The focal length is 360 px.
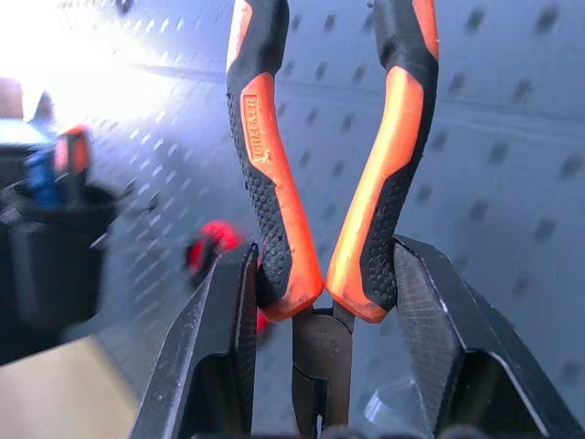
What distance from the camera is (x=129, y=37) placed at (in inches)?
12.38

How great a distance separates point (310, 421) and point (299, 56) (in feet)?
0.547

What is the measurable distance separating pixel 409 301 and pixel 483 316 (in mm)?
18

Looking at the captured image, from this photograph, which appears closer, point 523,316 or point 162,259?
point 523,316

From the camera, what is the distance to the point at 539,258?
0.127 m

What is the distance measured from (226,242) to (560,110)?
0.611 feet

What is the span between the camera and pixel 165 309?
1.098 ft

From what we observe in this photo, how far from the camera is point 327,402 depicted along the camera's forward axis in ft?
0.289

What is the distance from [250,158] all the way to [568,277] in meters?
0.116

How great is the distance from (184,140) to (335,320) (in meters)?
0.223

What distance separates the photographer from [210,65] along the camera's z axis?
0.239 meters

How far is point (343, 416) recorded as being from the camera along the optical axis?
0.088m

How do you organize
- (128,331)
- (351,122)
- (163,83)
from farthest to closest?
(128,331) > (163,83) > (351,122)

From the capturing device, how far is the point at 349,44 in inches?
6.56

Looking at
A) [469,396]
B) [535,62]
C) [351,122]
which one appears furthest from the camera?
[351,122]

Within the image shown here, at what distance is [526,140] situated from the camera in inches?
4.90

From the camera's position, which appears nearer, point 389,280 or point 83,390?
point 389,280

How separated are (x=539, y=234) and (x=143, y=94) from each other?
30.5 cm

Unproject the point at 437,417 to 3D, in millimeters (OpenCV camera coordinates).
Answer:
(28, 37, 66)

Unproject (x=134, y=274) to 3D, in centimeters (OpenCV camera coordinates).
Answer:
(-15.9, 5.8, 37.2)

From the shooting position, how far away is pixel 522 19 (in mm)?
120

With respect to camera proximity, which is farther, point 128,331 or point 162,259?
point 128,331

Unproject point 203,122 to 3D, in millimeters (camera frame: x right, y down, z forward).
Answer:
(-60, -69, 254)
